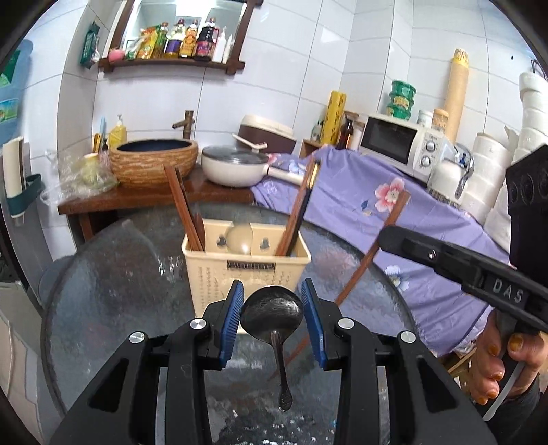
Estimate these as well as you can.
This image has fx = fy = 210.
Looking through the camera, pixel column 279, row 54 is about 902 mm away.
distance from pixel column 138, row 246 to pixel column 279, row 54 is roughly 1214 mm
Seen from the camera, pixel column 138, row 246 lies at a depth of 411 mm.
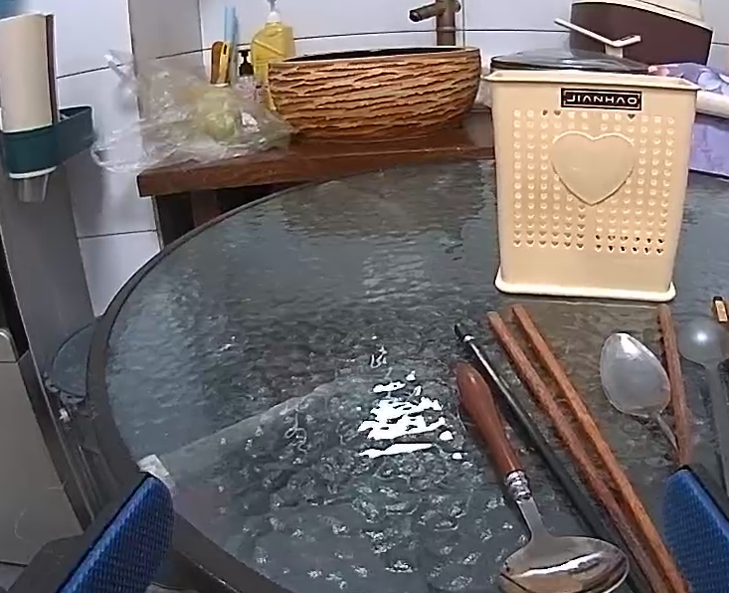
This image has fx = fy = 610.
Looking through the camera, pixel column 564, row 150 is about 377 mm away.
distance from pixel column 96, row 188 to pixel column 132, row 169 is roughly 124 mm
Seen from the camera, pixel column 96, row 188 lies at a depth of 1009 mm.
